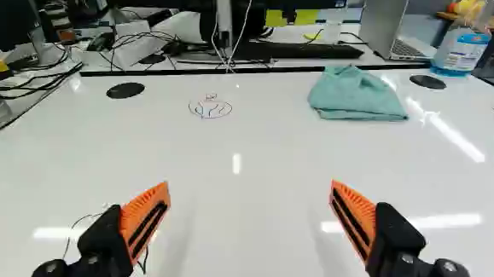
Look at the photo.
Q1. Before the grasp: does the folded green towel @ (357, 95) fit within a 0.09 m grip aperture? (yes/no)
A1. No

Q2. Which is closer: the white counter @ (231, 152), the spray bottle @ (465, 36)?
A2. The closer one is the white counter.

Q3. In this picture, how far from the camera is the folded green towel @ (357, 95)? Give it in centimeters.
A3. Approximately 44.1 cm.

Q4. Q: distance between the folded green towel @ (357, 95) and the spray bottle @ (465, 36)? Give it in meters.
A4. I'd say 0.414 m.

